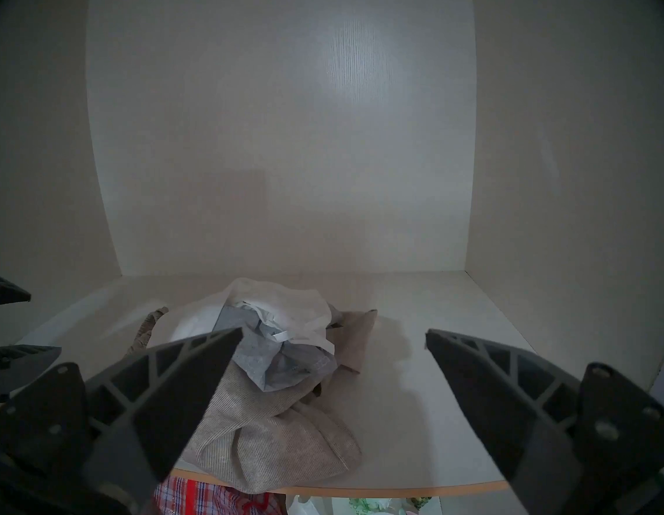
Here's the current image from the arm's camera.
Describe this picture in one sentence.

A crumpled pile of white, grey and beige fabric sits on a pale shelf, with the dark jaws of a gripper in front of it.

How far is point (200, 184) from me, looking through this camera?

About 26.5 inches.

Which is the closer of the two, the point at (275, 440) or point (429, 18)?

The point at (275, 440), it seems.

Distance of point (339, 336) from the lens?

The camera is 15.0 inches from point (339, 336).

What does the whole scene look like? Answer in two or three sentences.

The view looks into a dim, pale cubby with plain walls, and a heap of crumpled cloth in white, grey and beige lies on its shelf, left of centre. Dark gripper fingers reach in from both sides. Below the shelf's front edge, some red patterned fabric and a few white and green things are partly visible.

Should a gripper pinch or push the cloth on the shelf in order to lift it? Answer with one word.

Pinch

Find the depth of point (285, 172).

Close to 25.4 inches.

